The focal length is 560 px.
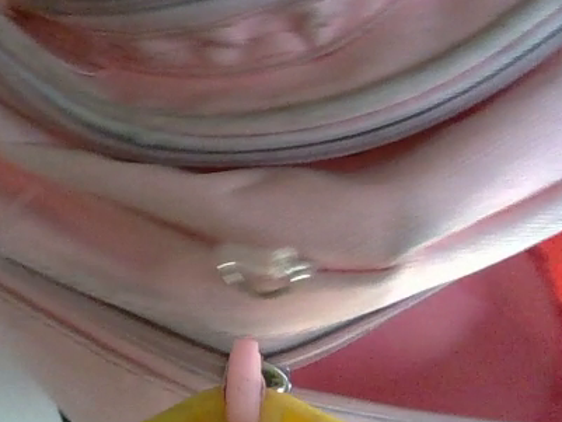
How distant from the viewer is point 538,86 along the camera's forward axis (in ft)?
0.34

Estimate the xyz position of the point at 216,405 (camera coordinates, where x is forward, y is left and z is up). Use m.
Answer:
(0.083, 0.010, -0.030)

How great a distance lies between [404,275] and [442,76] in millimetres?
37

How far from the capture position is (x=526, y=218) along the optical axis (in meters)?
0.11

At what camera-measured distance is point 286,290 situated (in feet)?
0.36

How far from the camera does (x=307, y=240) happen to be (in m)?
0.11

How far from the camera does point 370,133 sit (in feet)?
0.35

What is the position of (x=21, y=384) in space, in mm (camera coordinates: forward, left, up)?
(235, 116, -78)

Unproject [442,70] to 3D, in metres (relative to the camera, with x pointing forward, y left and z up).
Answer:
(0.103, -0.029, 0.025)

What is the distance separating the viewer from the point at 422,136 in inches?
4.26

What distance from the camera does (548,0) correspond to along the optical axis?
3.98 inches

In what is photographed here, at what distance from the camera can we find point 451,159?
0.343ft

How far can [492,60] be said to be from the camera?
0.10m
